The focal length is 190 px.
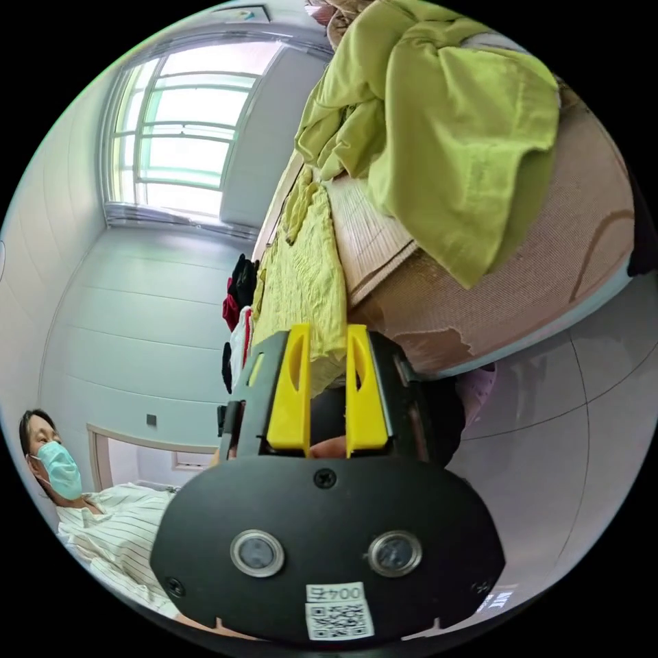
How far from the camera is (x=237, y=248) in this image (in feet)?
9.859

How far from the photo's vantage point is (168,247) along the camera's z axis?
2283 millimetres

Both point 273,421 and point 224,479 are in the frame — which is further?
point 273,421

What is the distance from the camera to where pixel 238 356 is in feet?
3.371

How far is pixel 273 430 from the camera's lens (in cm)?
6.3

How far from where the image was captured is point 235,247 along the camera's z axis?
2.993 metres

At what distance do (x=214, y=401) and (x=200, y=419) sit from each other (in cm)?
28.1

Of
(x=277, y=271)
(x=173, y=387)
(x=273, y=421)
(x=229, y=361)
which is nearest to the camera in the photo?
(x=273, y=421)

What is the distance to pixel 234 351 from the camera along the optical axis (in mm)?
1140

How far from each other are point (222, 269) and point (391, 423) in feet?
11.137

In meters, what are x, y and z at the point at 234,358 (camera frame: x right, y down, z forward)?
(-0.602, 0.141, 1.109)

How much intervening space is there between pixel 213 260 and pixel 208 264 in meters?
0.140

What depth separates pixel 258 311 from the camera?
89.4cm

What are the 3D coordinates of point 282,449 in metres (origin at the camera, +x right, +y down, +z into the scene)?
(-0.017, 0.040, 0.060)

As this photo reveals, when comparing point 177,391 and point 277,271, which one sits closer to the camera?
point 277,271

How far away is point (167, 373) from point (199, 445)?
95.8 centimetres

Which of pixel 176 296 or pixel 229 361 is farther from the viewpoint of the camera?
pixel 176 296

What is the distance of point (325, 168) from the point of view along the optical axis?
1.015 feet

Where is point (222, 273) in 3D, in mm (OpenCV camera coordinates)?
(-1735, -985, 2693)

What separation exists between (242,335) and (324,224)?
88.2 centimetres

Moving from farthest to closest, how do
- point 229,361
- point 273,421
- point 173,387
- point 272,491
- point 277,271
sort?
point 173,387 > point 229,361 > point 277,271 > point 273,421 > point 272,491

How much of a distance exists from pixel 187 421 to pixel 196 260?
238.7 centimetres
